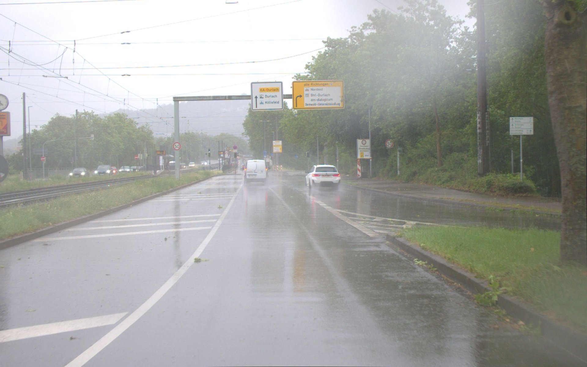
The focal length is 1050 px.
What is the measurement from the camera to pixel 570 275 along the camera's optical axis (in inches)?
445

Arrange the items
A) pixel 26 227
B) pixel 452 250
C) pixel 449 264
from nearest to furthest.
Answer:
1. pixel 449 264
2. pixel 452 250
3. pixel 26 227

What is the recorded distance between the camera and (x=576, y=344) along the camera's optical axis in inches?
333

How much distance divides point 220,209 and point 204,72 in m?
9.67

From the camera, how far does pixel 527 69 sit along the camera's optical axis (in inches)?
2066

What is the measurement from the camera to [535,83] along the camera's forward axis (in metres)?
57.0

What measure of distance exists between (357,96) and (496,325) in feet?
209

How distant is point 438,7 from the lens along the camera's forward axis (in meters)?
61.1

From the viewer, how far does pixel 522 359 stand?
814cm

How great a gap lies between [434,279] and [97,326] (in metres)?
5.37

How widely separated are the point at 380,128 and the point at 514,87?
1571 cm

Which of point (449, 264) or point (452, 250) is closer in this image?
point (449, 264)

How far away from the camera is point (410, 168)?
73.9 metres

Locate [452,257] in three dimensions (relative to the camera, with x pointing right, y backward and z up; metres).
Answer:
(2.35, -15.31, -1.13)

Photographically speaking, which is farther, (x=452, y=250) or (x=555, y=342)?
(x=452, y=250)

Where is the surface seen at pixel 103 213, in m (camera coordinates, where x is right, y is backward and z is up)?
(-5.19, -28.84, -0.93)

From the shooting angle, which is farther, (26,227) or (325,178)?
(325,178)

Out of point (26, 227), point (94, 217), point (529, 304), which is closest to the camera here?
point (529, 304)

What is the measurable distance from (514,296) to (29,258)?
8.40m

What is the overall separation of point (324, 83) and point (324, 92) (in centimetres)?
68

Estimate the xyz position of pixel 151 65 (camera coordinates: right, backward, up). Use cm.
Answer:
(-974, -7306, 789)

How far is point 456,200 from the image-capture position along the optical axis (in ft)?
132

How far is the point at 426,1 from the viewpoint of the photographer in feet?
206
